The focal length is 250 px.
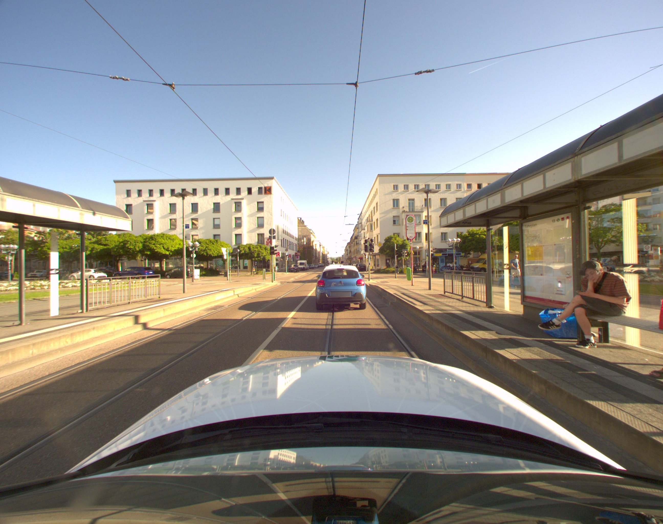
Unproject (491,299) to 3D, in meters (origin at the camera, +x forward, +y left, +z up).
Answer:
(8.24, -5.15, -1.29)

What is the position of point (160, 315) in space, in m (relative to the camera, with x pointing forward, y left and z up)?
(6.97, 4.94, -1.52)

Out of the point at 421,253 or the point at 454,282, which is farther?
the point at 421,253

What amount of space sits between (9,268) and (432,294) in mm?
79351

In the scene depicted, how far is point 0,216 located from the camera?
5.25m

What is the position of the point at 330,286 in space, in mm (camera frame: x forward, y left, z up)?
(7869, 176, -805)

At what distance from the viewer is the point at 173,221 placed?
160 feet

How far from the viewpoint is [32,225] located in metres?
5.71

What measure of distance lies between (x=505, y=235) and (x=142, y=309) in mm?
9791

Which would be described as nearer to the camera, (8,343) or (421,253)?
(8,343)

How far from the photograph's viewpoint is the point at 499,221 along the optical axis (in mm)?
6470

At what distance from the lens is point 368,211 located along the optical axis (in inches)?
2444

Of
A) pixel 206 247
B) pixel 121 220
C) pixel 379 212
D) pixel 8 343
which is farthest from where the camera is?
pixel 379 212

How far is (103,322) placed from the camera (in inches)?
210

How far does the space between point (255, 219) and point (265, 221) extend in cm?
194

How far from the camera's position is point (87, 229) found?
6900 mm

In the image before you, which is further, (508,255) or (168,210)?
(168,210)

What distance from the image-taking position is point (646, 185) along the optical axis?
10.9ft

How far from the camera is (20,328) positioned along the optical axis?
200 inches

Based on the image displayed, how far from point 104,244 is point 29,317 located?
39.2 m

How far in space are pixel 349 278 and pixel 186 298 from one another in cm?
618

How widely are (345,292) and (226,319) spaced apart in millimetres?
3562

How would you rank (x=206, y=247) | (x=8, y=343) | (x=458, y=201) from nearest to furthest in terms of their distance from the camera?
(x=8, y=343) < (x=458, y=201) < (x=206, y=247)
